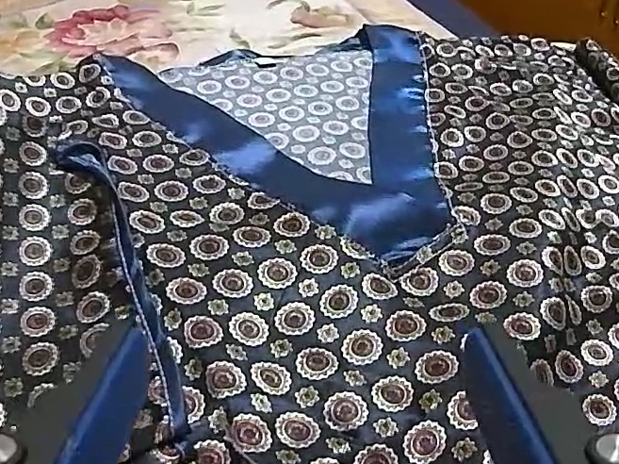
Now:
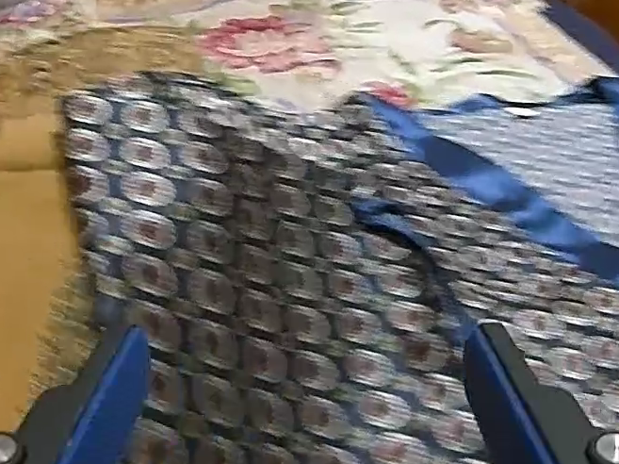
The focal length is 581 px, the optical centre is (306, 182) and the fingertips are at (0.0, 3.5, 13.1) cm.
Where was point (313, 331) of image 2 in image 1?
out of view
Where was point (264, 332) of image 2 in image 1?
out of view
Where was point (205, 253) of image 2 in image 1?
out of view
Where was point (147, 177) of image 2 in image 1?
out of view
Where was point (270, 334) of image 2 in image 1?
out of view
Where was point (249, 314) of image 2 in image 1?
out of view
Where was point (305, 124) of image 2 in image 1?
[42, 85]
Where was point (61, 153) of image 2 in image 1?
out of view
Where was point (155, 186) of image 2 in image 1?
out of view
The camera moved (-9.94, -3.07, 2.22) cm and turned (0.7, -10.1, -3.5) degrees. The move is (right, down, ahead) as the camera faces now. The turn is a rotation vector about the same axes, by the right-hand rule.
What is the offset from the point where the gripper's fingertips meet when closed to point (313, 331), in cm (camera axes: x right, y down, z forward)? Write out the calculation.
Match in image 1: out of view, so can't triangulate
Depth by eye: about 21.8 cm
Right of the camera = (x - centre x) * depth / focal length = (313 - 306) * 21.8 / 581 = 0.3 cm
Down from the camera = (y - centre y) * depth / focal length = (331 - 182) * 21.8 / 581 = 5.6 cm
Offset = (right, down, depth) - fingertips = (0.3, 5.6, 21.8) - (0.0, 3.5, 13.1) = (0.3, 2.1, 8.7) cm
Would closing now pinch that exact spot? no
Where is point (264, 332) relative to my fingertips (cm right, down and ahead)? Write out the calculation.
Match in image 1: out of view, so can't triangulate
Depth by eye: about 20.1 cm
Right of the camera = (x - centre x) * depth / focal length = (264 - 306) * 20.1 / 581 = -1.5 cm
Down from the camera = (y - centre y) * depth / focal length = (332 - 182) * 20.1 / 581 = 5.2 cm
Offset = (right, down, depth) - fingertips = (-1.5, 5.2, 20.1) - (0.0, 3.5, 13.1) = (-1.5, 1.7, 7.0) cm
Would closing now pinch that exact spot? no
